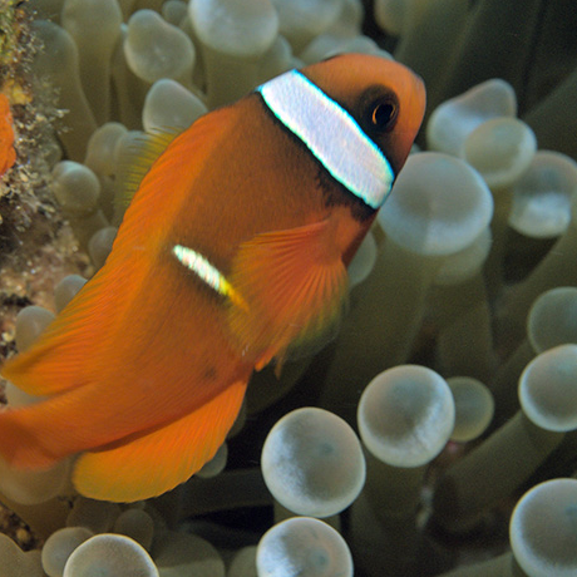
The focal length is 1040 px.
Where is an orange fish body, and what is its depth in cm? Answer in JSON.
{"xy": [210, 277], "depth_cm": 17.4}
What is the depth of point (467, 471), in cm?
21.4
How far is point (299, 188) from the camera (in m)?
0.181
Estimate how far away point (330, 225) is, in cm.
18.3
